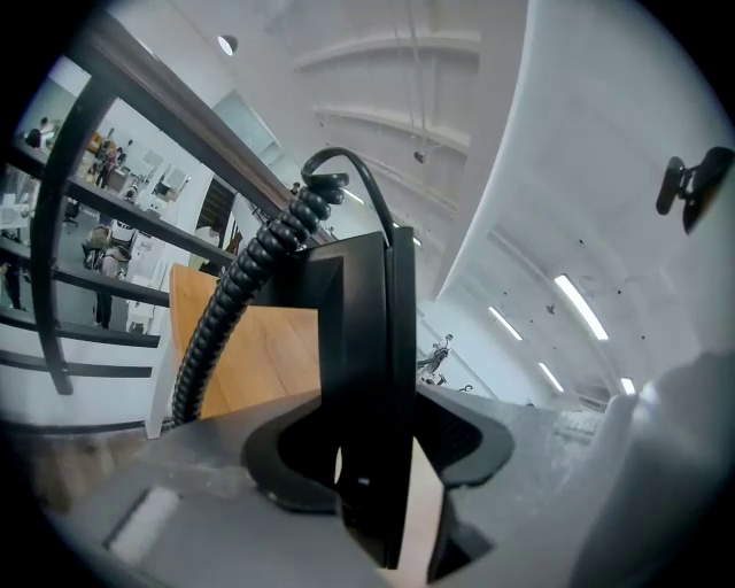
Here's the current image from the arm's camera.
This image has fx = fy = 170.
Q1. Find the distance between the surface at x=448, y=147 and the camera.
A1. 232 cm

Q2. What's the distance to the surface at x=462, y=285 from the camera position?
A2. 540 cm

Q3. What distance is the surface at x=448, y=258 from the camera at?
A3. 258 cm

